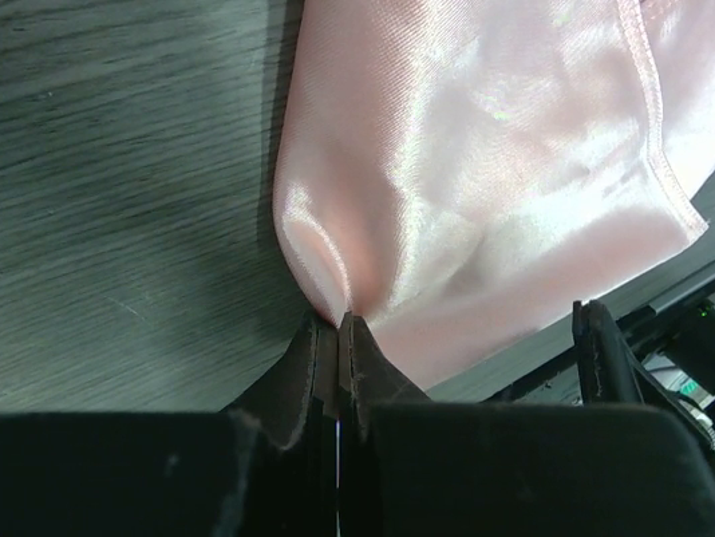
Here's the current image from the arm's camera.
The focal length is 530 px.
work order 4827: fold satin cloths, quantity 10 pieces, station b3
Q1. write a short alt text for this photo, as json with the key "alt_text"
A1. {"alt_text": "a shiny pale pink piece of fabric on a grey wood-grain surface, with dark gripper jaws at its edge"}

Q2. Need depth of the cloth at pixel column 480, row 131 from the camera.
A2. 15 cm

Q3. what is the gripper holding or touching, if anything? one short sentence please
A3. it's pinching the edge of a shiny pale pink piece of fabric.

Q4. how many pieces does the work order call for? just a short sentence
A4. the work order calls for 10 pieces.

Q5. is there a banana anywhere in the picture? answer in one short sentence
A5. no, there's no banana in view.

